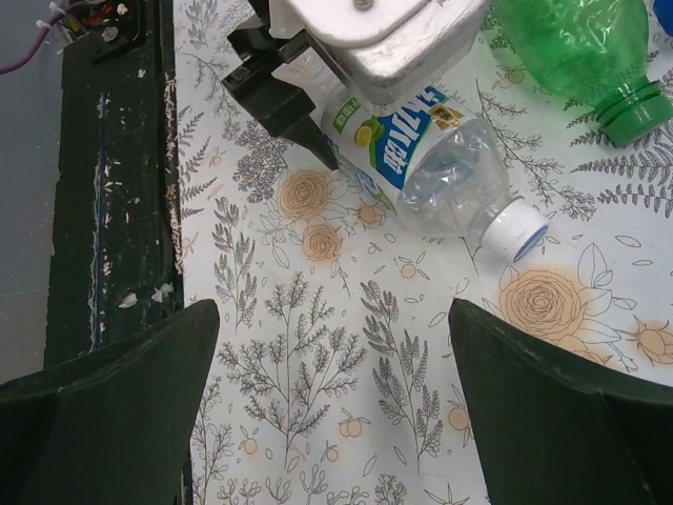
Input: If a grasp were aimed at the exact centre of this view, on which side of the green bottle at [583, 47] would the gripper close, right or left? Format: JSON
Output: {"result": "left"}
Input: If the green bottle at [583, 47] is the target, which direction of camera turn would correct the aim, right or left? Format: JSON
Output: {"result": "right"}
